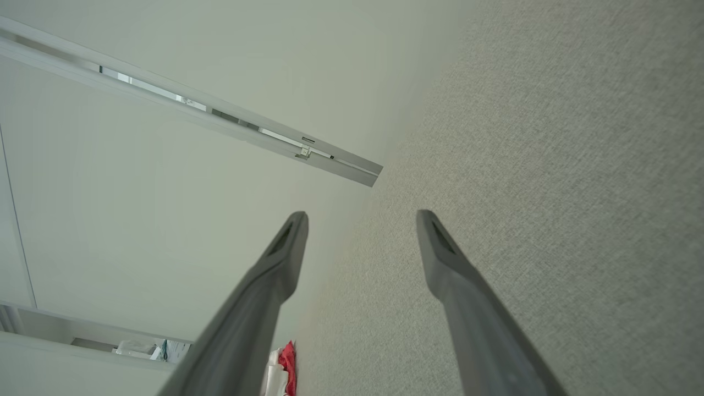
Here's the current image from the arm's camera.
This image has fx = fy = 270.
Depth difference? point (311, 313) vs. point (626, 14). Reply in plain English.
The difference in camera distance, point (311, 313) minus point (626, 14), is 0.420m.
Depth difference? the garment near (286, 363) vs. point (639, 33). Reply in plain English.
The difference in camera distance, the garment near (286, 363) minus point (639, 33), is 0.427m.
Depth difference? point (437, 167) vs. point (576, 260). Reply in plain English.
The difference in camera distance, point (437, 167) minus point (576, 260), is 0.149m.
Depth difference? point (168, 260) vs. point (82, 46). Reply in plain English.
The difference in camera distance, point (168, 260) minus point (82, 46), is 0.342m.
How distant is point (311, 313) from the garment near (286, 363)? Reply in plain English.
The vector from the garment near (286, 363) to point (311, 313) has a length of 0.120m.
Estimate how far point (82, 46) lies from point (626, 14) in the physical scene. Reply in plain English.
From point (626, 14) to point (82, 46) it is 0.934m.
What's the straight distance from point (576, 260) over to point (437, 167)? Reply in plain English.
The direct distance between point (576, 260) and point (437, 167) works out to 0.166m.
